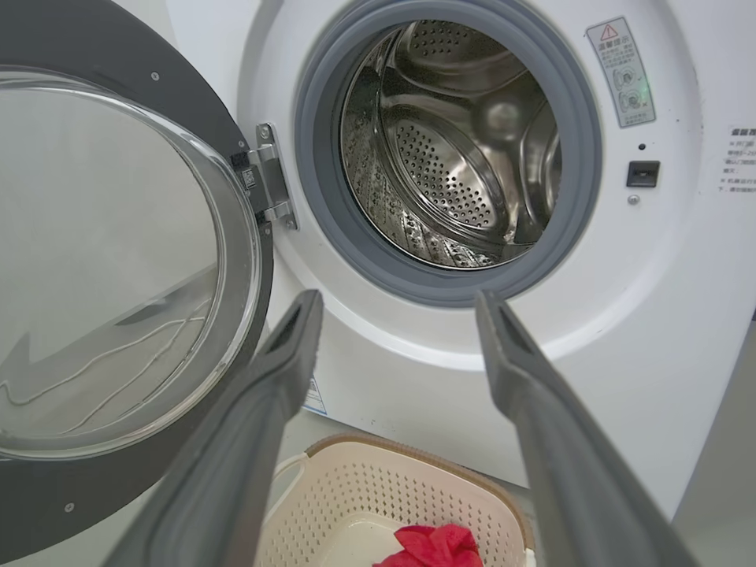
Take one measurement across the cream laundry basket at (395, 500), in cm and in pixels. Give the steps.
True size ~ 28.3 cm
Endpoints: (278, 500), (512, 500)
Apparent size = 512 - 278 = 234 px
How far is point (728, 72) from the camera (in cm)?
25.0
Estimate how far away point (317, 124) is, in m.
0.460
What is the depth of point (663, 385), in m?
0.382
